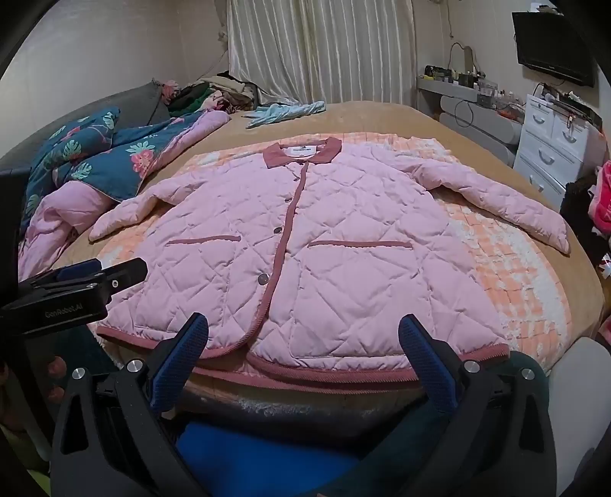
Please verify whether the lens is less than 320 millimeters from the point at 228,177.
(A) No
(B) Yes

(A) No

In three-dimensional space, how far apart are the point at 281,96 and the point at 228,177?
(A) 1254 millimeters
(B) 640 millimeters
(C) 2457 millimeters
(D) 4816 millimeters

(C) 2457 millimeters

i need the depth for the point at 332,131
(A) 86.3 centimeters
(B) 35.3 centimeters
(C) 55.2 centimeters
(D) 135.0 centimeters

(A) 86.3 centimeters

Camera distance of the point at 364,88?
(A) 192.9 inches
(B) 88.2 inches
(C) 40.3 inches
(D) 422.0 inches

(B) 88.2 inches

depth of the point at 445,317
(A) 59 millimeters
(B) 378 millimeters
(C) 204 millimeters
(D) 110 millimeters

(C) 204 millimeters

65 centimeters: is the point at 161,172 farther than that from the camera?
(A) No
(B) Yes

(B) Yes

